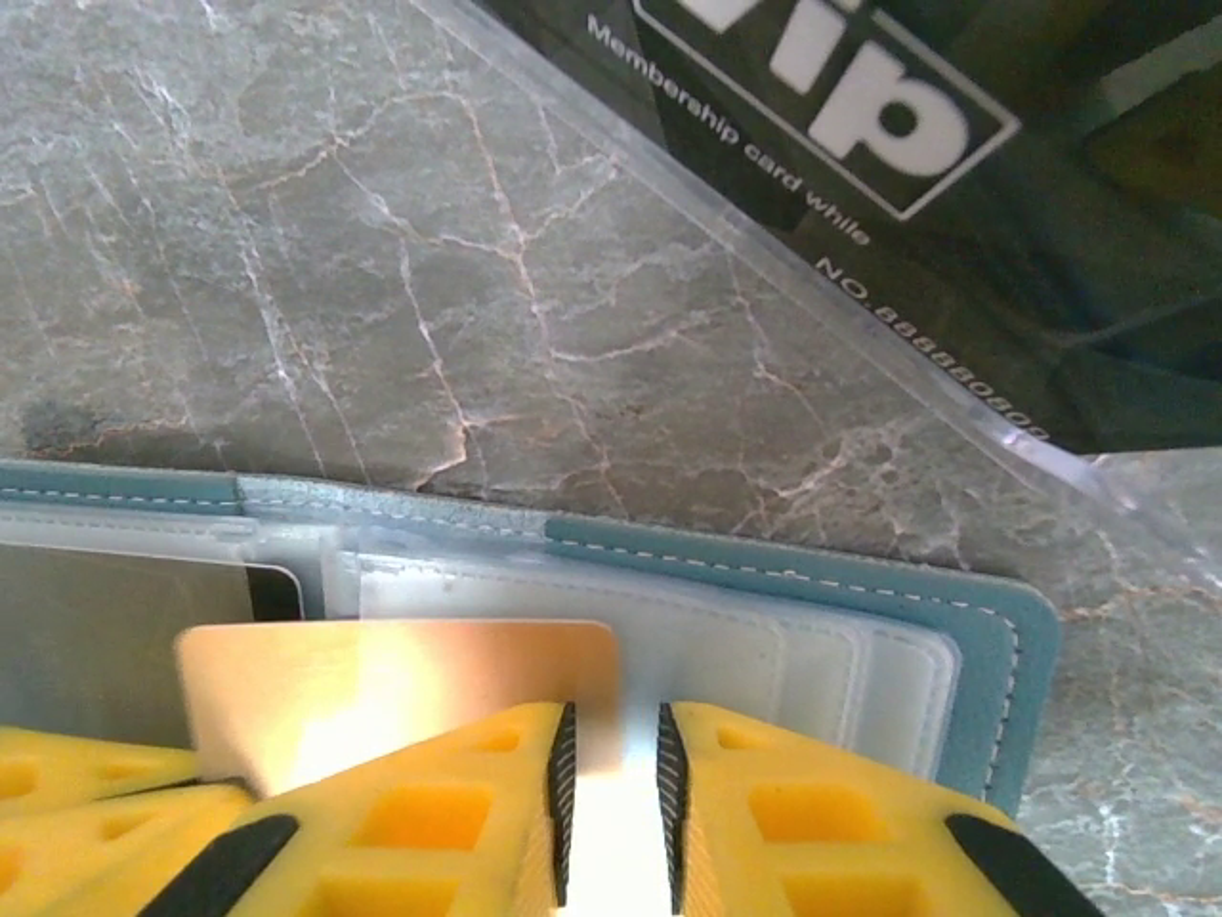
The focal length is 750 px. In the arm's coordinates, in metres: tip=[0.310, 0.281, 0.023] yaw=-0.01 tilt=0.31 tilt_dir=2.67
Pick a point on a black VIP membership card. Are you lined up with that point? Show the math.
Black VIP membership card: pixel (860, 134)
Going straight down, the gripper lands at: (621, 733)
Error right in the image ≈ 0.021 m
Error up in the image ≈ 0.067 m
Image right, in the arm's axes = (cos(yaw), sin(yaw)) = (cos(-0.01), sin(-0.01)) = (1.000, -0.010)
Image up, in the arm's axes = (-sin(yaw), cos(yaw)) = (0.010, 1.000)
Move = error right × image right + error up × image up = 0.021 × (1.000, -0.010) + 0.067 × (0.010, 1.000) = (0.022, 0.067) m
New position = tip + move = (0.310, 0.281) + (0.022, 0.067) = (0.332, 0.348) m
Distance to move = √(0.022² + 0.067²) = 0.071 m
Lined up (within 0.02 m)? 0.071 ≥ 0.02, so no
